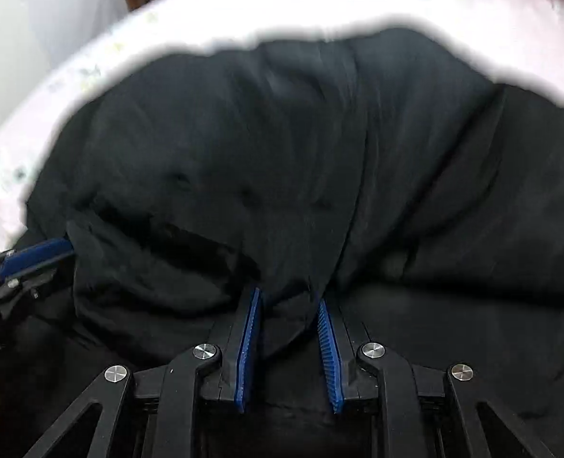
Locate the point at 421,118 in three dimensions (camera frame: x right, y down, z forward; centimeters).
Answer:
(6.5, -5.1, 11.9)

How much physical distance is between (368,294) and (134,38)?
0.720m

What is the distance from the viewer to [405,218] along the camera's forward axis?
0.120 m

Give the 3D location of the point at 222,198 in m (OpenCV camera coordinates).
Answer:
(-0.027, -0.013, 0.131)

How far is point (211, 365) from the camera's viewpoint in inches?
2.89

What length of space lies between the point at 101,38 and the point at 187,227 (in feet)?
2.678

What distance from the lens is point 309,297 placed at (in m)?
0.118

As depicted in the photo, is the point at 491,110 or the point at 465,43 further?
the point at 465,43

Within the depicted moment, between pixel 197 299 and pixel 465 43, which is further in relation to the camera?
pixel 465 43

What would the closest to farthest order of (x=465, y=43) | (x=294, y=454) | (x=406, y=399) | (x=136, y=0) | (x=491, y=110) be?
(x=406, y=399) → (x=294, y=454) → (x=491, y=110) → (x=465, y=43) → (x=136, y=0)

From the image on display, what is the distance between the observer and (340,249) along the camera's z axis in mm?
117

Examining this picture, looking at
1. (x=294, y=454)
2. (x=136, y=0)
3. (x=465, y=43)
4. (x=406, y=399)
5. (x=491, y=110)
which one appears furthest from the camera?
(x=136, y=0)

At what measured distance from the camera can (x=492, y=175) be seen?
11.7 cm

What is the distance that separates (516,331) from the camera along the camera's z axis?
0.099 m

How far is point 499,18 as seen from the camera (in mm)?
348

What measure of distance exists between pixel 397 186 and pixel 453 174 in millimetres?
31

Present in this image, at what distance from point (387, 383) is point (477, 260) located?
0.273 ft

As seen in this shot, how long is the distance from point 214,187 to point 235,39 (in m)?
0.386

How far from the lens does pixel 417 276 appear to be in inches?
4.86

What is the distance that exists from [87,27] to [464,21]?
5.540ft

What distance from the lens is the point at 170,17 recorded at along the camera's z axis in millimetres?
572

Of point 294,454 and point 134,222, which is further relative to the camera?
point 134,222

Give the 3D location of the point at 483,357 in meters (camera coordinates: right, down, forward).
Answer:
(0.087, 0.057, 0.097)
